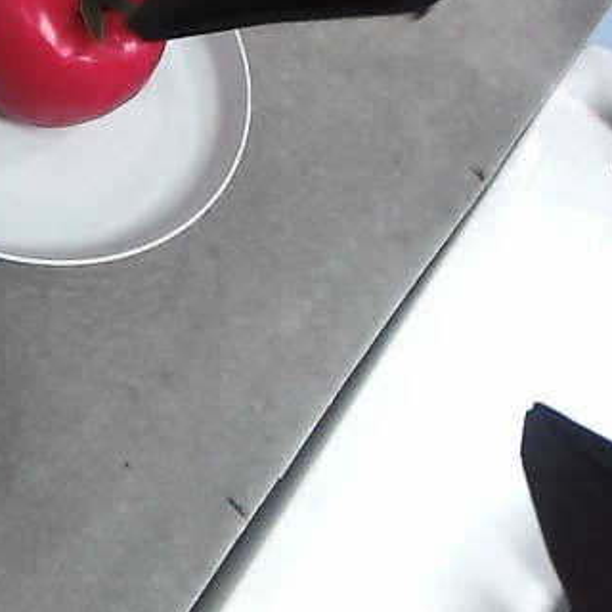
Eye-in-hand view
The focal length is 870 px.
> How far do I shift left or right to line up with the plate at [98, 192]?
About 4.4cm to the left, I think.
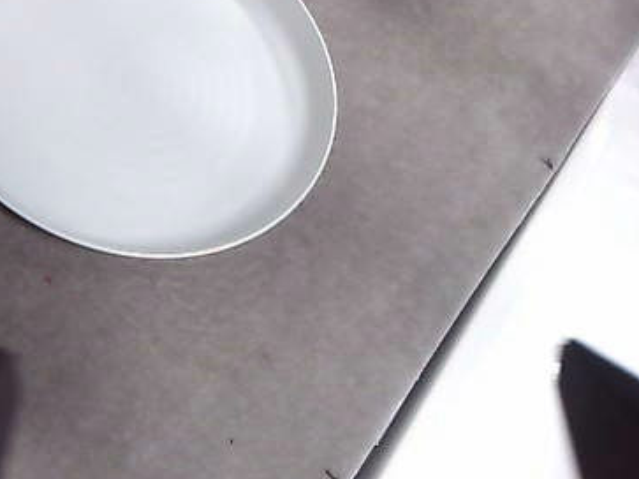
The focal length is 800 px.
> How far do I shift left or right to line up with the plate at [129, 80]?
About 7.5cm to the left, I think.
